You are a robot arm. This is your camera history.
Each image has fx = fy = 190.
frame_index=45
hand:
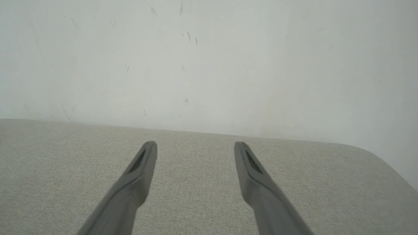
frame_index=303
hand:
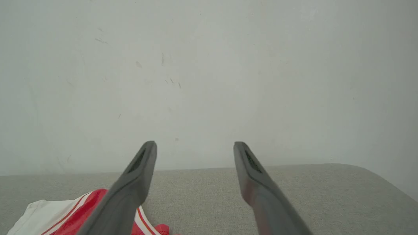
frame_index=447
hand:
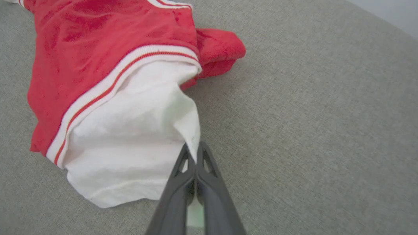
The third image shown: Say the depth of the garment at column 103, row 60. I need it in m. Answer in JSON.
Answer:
{"value_m": 0.15}
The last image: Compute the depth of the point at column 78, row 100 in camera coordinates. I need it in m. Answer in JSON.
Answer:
{"value_m": 0.15}
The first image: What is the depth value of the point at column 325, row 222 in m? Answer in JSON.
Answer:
{"value_m": 0.26}
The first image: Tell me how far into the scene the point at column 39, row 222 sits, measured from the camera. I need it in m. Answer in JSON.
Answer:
{"value_m": 0.22}
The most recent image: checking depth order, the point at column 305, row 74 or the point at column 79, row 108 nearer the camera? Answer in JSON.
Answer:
{"value": "point at column 79, row 108"}
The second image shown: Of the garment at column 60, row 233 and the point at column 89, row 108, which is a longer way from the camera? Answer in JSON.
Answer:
{"value": "point at column 89, row 108"}
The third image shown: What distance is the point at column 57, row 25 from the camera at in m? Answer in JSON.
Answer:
{"value_m": 0.17}
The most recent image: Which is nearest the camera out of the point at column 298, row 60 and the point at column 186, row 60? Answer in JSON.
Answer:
{"value": "point at column 186, row 60"}
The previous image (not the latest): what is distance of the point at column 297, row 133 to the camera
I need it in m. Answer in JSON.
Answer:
{"value_m": 0.54}
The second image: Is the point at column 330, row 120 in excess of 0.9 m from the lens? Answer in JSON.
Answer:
{"value": false}
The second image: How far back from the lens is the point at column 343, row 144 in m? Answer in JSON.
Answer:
{"value_m": 0.54}
